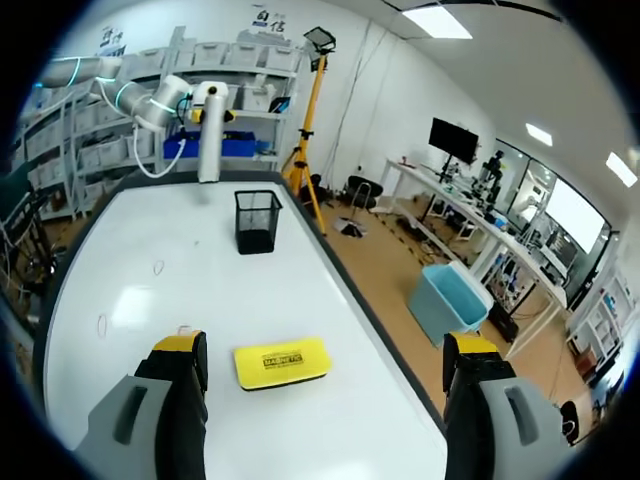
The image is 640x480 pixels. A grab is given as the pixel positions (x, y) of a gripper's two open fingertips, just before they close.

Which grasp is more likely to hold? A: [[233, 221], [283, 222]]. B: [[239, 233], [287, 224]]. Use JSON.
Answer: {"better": "A", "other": "slips"}

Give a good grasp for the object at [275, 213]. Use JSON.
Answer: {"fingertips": [[233, 222], [279, 216]]}

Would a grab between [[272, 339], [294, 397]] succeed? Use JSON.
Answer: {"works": true}

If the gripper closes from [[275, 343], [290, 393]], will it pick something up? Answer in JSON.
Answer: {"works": true}

